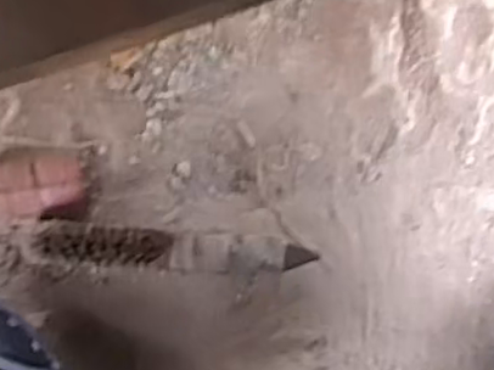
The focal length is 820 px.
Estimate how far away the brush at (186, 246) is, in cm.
67.3
